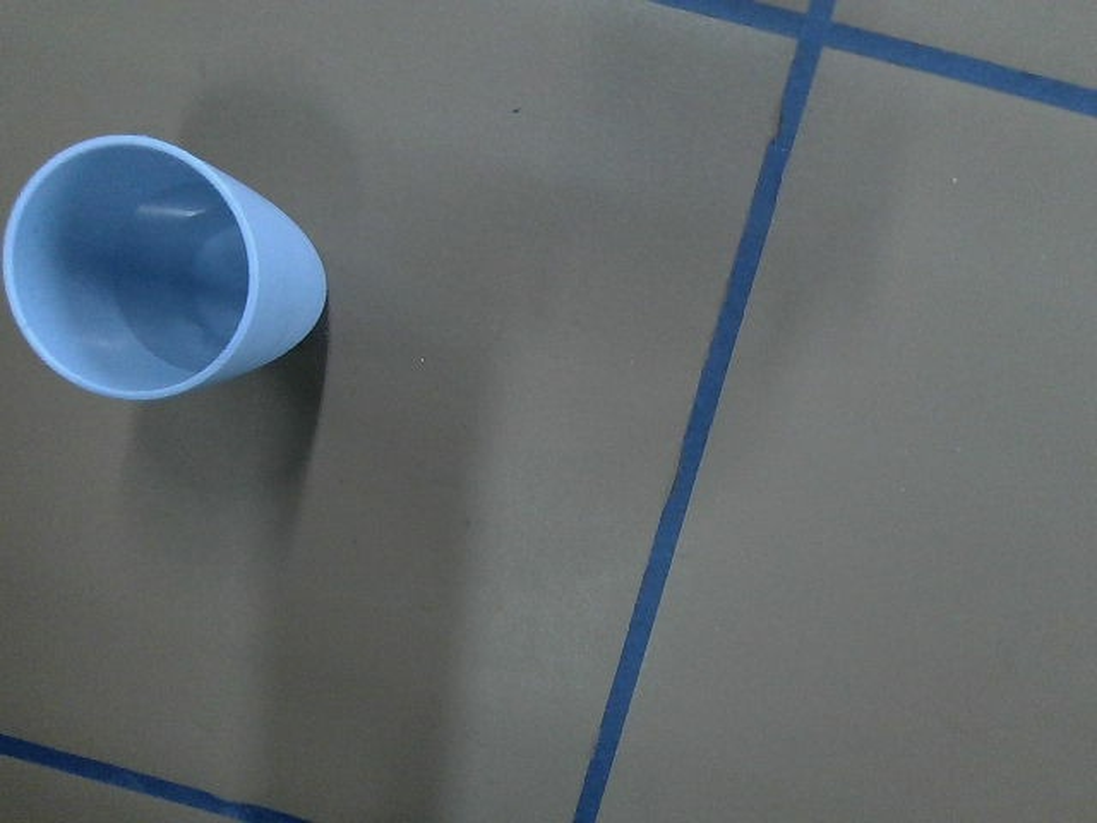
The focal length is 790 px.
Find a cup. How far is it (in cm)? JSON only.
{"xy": [158, 282], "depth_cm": 31.4}
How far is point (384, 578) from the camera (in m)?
0.35
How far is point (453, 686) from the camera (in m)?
0.36
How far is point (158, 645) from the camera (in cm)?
36.0
